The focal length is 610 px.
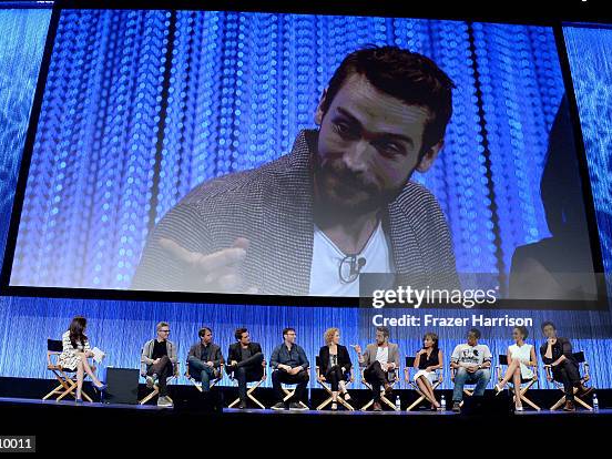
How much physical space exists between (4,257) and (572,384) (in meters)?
5.44

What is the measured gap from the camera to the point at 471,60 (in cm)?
642

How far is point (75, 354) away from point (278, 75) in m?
3.33

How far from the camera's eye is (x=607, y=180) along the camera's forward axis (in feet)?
21.4

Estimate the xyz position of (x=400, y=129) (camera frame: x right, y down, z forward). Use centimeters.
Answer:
(93, -98, 596)

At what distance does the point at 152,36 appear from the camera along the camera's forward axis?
6.32m

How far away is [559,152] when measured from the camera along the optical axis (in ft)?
20.4

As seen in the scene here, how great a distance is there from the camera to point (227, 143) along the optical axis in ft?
19.7

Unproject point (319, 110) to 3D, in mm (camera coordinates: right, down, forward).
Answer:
(140, -1203, 6127)

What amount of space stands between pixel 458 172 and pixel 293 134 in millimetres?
1690

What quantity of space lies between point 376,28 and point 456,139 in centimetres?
148

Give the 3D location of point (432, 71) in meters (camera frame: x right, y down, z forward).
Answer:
(1.32, -1.64, 6.32)

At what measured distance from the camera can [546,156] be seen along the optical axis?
20.3 ft

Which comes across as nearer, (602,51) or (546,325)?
(546,325)

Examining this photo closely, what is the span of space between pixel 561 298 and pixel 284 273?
269 cm

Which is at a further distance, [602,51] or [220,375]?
[602,51]

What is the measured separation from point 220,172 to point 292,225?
886 mm

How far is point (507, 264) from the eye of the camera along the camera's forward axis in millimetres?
5861

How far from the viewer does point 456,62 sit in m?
6.40

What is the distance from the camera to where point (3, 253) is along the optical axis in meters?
6.26
